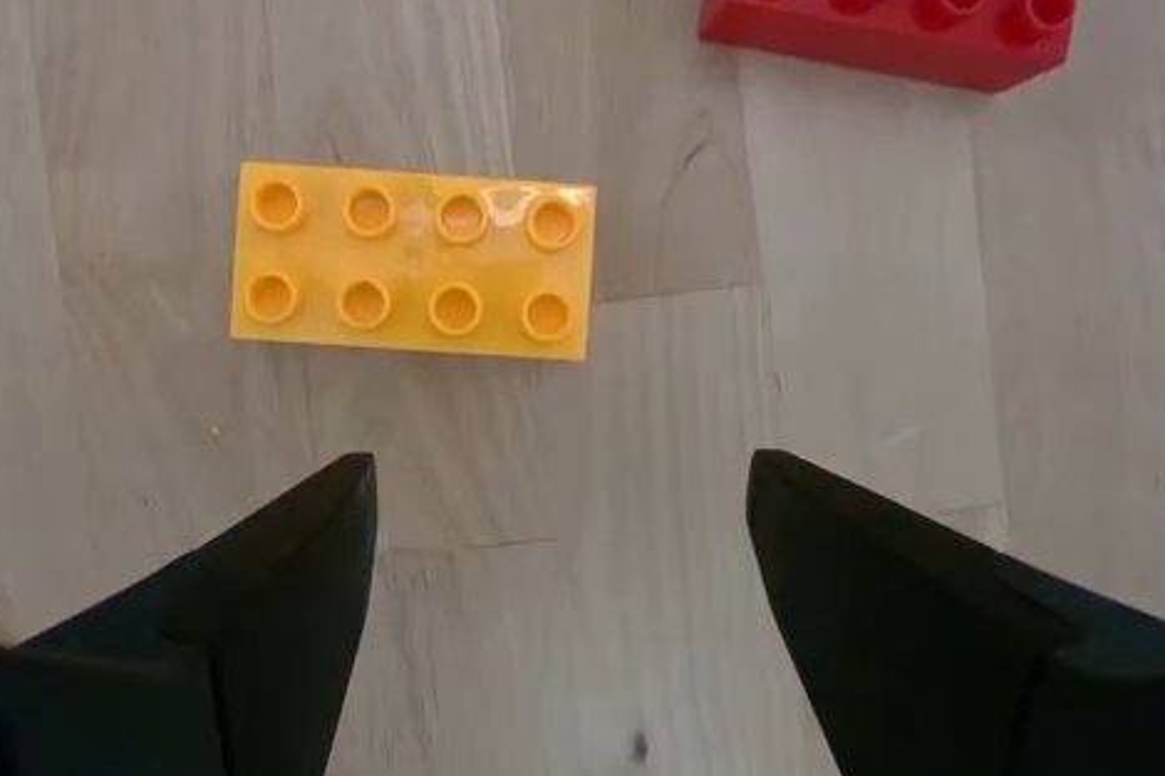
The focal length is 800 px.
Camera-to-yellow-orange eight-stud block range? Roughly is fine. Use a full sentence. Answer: The estimated depth of the yellow-orange eight-stud block from the camera is 14 cm.
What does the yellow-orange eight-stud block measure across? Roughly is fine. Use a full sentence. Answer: The real width of the yellow-orange eight-stud block is roughly 3 cm.
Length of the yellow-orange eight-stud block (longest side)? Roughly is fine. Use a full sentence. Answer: Judging from the image, the yellow-orange eight-stud block is about 6 cm long.
